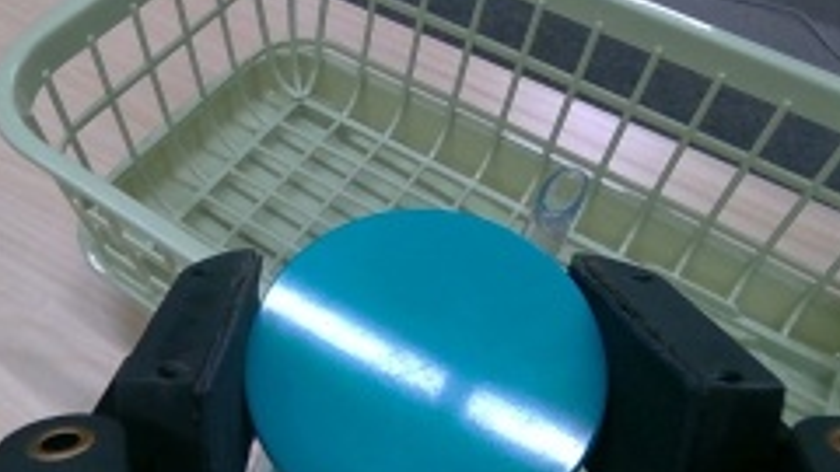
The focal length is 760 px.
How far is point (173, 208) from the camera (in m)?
0.418
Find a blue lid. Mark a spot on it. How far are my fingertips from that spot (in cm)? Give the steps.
Where the fingertips would meet: pixel (401, 303), depth ≈ 11.2 cm
Blue lid: pixel (428, 361), depth ≈ 8.0 cm
Forward = object depth - fingertip depth = 8.0 - 11.2 = -3.2 cm
Right of the fingertips ≈ 0.0 cm
Down from the fingertips ≈ 0.4 cm
Straight-line distance = √(forward² + right² + down²) = √((-3.2)² + 0.0² + 0.4²) = 3.2 cm
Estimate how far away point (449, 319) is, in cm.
8.3
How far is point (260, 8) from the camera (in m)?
0.425
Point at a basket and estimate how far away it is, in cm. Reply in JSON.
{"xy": [323, 64], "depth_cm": 46.1}
